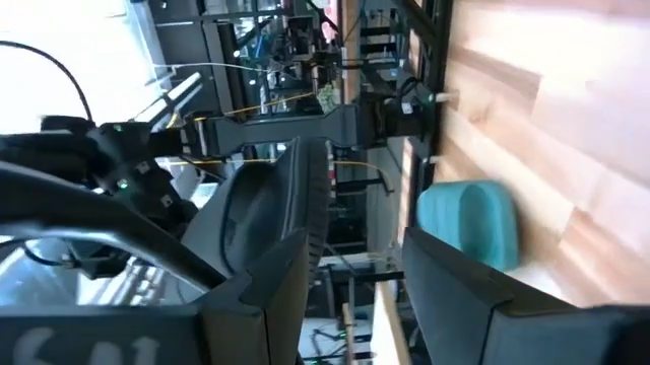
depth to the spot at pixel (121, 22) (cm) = 395.8
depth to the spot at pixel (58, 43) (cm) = 304.5
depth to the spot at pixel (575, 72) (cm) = 25.7
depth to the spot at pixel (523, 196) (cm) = 33.8
